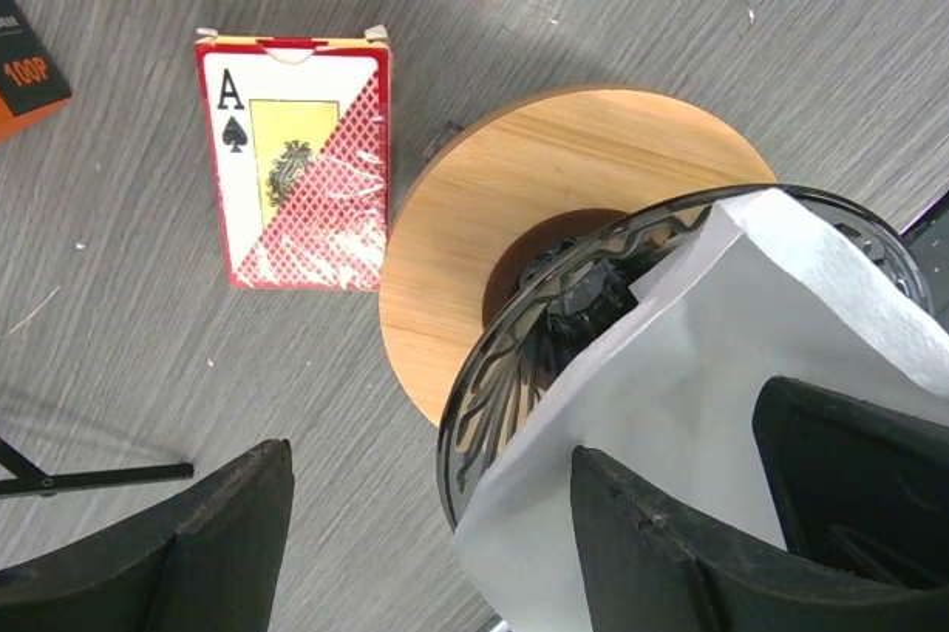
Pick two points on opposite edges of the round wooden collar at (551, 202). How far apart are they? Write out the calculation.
Physical span: about 9.9 cm
Opposite edges: (382, 324), (689, 105)
Apparent span = sqrt((689 - 382)^2 + (324 - 105)^2) = 377 px
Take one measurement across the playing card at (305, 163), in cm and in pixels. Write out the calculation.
Physical span: about 6.3 cm
Opposite edges: (215, 162), (387, 164)
Apparent span = sqrt((387 - 215)^2 + (164 - 162)^2) = 172 px
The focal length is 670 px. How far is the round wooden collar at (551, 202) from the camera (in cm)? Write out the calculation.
Depth = focal length * physical span / apparent span = 670 * 9.9 / 377 = 17.6 cm
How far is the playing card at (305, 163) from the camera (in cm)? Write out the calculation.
Depth = focal length * physical span / apparent span = 670 * 6.3 / 172 = 24.5 cm
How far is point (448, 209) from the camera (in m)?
0.178
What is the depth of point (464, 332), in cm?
19.8
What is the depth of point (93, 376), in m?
0.315
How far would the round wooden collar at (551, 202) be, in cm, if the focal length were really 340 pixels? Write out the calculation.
Depth = focal length * physical span / apparent span = 340 * 9.9 / 377 = 8.9 cm
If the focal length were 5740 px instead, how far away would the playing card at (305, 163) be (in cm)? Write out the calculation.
Depth = focal length * physical span / apparent span = 5740 * 6.3 / 172 = 210.2 cm
